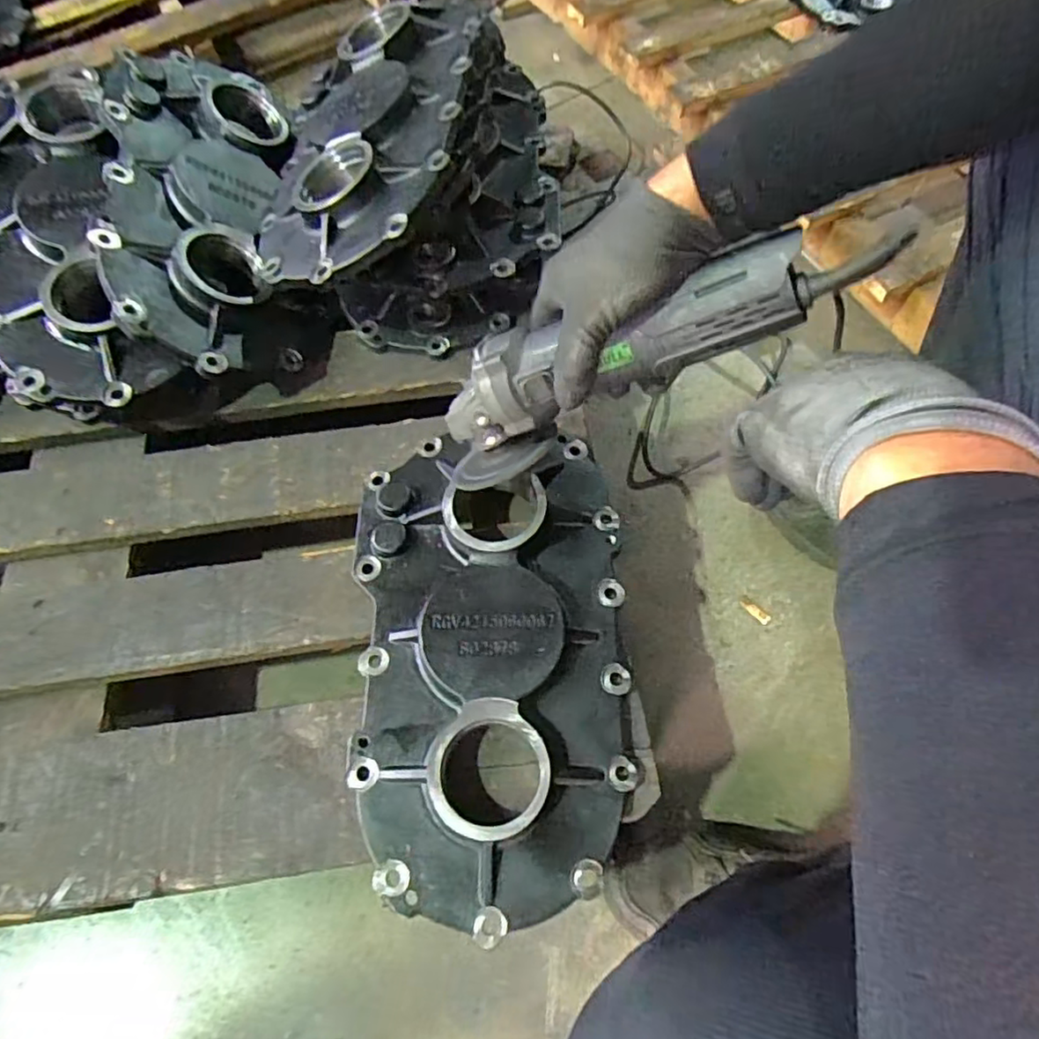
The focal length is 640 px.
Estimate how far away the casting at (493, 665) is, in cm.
51.7
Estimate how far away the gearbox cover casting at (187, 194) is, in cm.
64.0
